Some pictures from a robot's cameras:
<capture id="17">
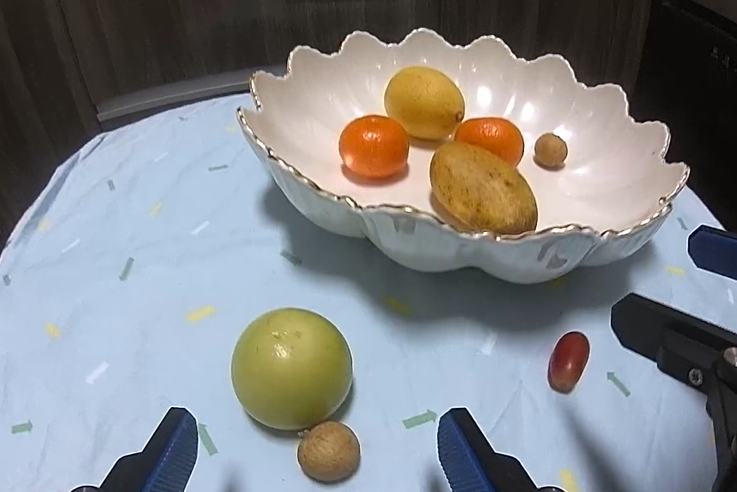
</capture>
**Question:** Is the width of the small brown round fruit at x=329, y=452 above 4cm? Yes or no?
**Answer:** No

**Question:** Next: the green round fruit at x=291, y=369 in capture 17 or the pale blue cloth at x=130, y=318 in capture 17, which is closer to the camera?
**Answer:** The green round fruit

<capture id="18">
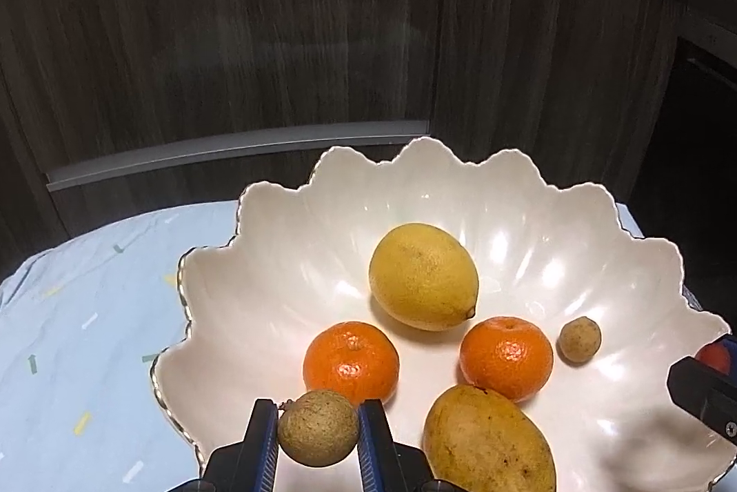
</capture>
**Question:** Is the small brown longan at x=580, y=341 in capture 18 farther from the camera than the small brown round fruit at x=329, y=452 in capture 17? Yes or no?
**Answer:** Yes

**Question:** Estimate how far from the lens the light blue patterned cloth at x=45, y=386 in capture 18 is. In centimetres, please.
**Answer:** 22.2cm

